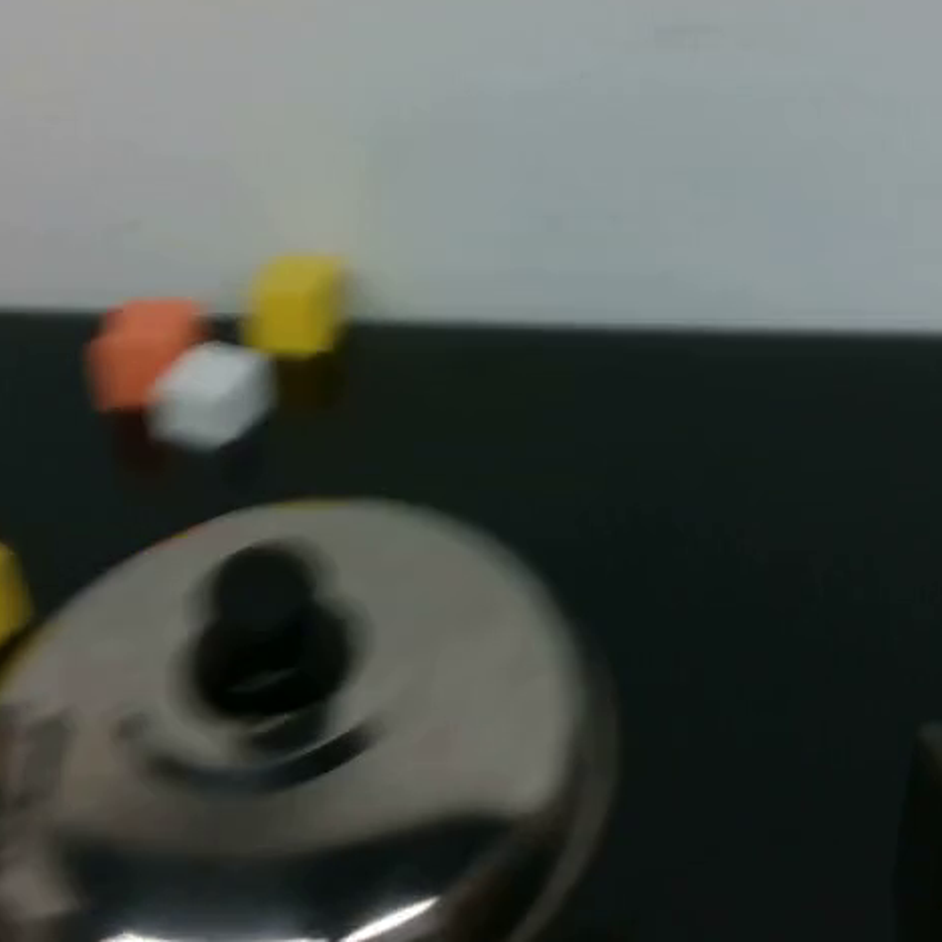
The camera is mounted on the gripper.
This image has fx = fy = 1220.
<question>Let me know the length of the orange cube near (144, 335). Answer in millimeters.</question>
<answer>60 mm</answer>
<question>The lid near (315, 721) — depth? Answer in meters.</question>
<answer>0.360 m</answer>
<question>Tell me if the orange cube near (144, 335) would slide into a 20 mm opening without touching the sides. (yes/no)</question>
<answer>no</answer>
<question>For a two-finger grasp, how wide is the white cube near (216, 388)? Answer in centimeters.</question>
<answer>5.1 cm</answer>
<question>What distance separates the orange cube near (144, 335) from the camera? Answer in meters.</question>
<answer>0.552 m</answer>
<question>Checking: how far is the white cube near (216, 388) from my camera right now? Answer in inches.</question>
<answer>21.0 in</answer>
